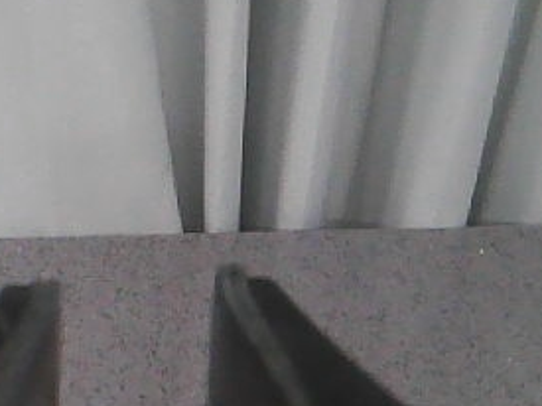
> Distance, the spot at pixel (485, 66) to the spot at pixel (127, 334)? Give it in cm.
29.4
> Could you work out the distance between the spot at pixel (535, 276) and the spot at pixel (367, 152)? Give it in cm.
14.2
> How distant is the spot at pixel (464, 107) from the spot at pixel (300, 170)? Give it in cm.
11.9
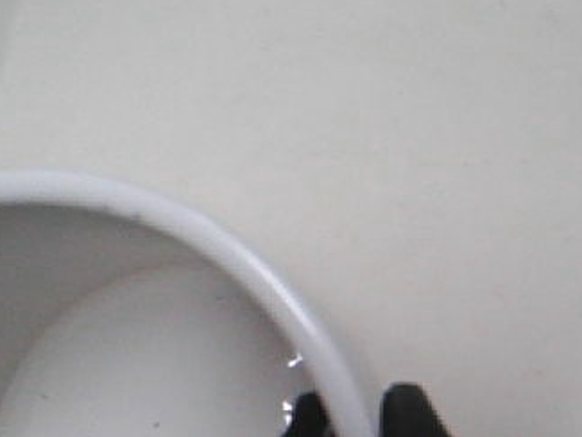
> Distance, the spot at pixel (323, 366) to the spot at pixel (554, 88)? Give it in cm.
14.9
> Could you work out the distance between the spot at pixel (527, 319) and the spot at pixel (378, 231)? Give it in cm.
4.4
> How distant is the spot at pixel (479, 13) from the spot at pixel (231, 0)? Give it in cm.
6.5
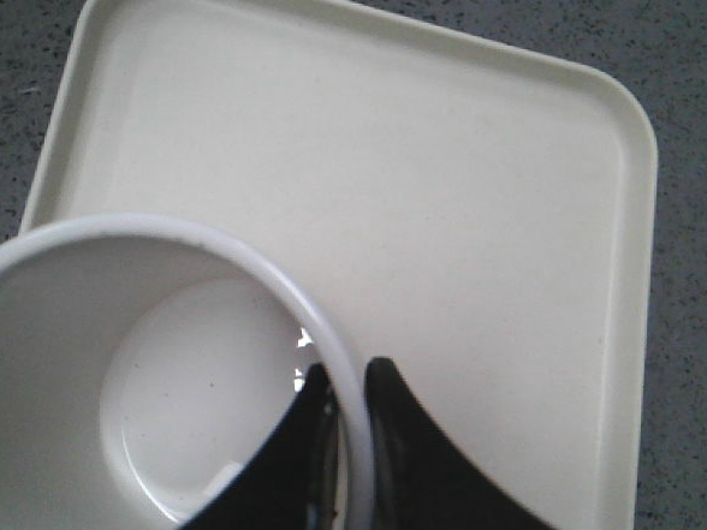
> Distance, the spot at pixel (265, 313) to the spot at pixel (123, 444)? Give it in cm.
5.3
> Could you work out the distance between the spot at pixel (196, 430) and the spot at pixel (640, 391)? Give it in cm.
15.9
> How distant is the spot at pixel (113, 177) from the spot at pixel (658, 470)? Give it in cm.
23.3
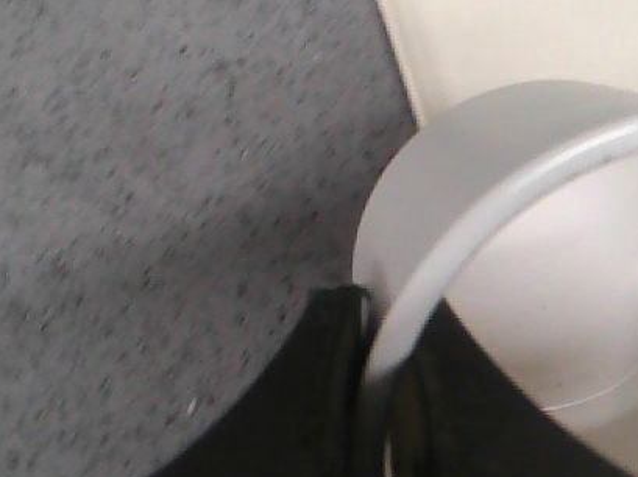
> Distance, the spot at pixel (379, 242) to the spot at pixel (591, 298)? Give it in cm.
7.1
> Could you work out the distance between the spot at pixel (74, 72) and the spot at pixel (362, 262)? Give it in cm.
19.7
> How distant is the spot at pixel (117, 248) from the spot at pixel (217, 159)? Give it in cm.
5.1
